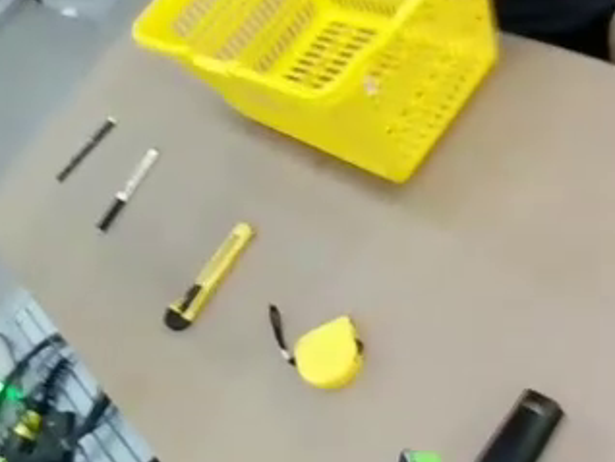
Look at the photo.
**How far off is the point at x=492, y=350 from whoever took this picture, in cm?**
58.4cm

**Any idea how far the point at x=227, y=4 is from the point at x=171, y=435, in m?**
0.510m

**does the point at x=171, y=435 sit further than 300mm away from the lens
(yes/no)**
yes

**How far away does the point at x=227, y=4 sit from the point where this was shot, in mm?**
830mm

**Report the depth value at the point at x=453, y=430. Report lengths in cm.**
56.4cm

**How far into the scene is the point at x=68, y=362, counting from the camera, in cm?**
103.0cm

